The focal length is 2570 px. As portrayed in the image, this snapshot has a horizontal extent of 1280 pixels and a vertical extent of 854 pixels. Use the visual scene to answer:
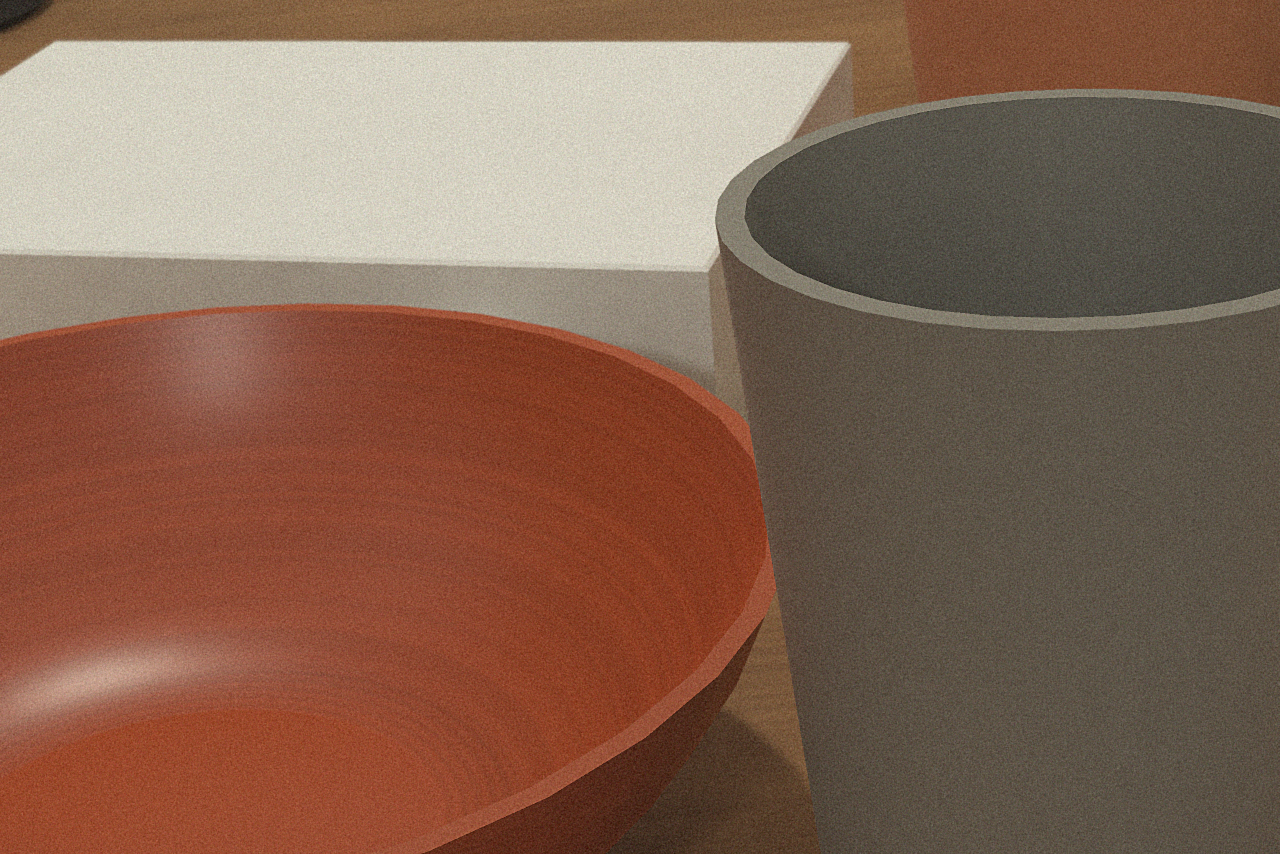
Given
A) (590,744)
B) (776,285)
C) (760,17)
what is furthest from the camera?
(760,17)

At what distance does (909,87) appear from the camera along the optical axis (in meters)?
0.667

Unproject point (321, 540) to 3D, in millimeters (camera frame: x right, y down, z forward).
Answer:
(-51, 18, 409)

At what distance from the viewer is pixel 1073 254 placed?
11.56 inches

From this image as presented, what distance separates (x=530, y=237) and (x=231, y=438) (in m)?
0.075

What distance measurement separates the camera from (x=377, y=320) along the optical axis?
412 millimetres

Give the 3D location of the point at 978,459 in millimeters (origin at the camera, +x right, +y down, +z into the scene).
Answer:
(31, 3, 236)

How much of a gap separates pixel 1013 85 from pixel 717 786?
0.459 ft

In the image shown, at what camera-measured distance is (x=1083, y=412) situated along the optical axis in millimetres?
231

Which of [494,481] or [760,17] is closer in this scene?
[494,481]

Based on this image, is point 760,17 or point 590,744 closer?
point 590,744

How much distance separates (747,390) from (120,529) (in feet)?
0.585

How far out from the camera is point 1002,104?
0.288 metres

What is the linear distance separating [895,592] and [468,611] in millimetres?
155

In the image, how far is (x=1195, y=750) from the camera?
0.251 meters

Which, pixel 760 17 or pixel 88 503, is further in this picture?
pixel 760 17

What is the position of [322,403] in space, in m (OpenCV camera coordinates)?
(-0.051, -0.004, 0.415)

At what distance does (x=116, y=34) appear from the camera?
77.3 cm

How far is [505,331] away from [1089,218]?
0.132 meters

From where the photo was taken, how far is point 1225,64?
0.434m

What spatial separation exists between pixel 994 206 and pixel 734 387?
6.95 inches

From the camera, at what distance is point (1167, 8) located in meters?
0.426

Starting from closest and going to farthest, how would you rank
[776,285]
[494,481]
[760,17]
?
1. [776,285]
2. [494,481]
3. [760,17]
